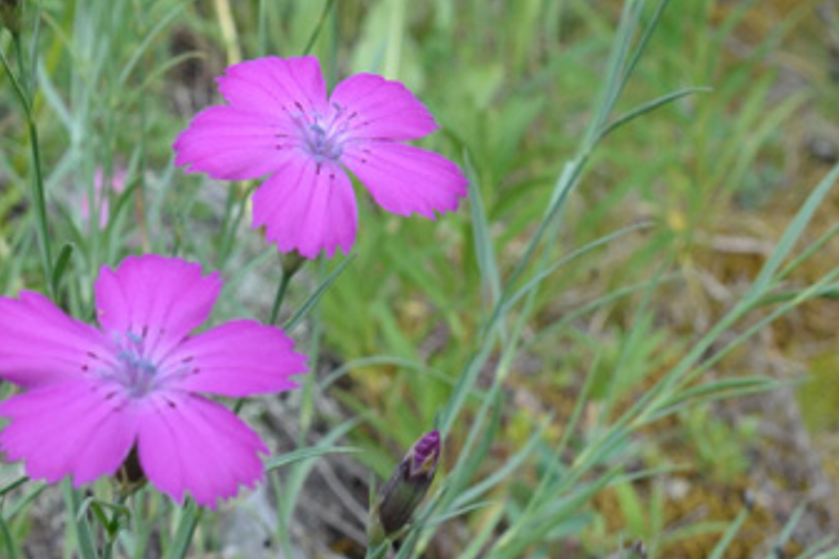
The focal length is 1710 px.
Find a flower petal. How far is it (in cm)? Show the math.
Position in the image: (68, 430)
Edges: (1, 430), (136, 432)
Size in pixels = sqrt((136 - 1)**2 + (432 - 430)**2) = 135 px
Physical size ~ 1.2 cm
Depth = focal length * physical size / size in pixels = 1710 * 1.2 / 135 = 15.2 cm
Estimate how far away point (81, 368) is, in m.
0.164
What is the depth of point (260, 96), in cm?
18.2
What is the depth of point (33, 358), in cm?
16.2
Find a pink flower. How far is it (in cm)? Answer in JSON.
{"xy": [136, 383], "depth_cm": 16.4}
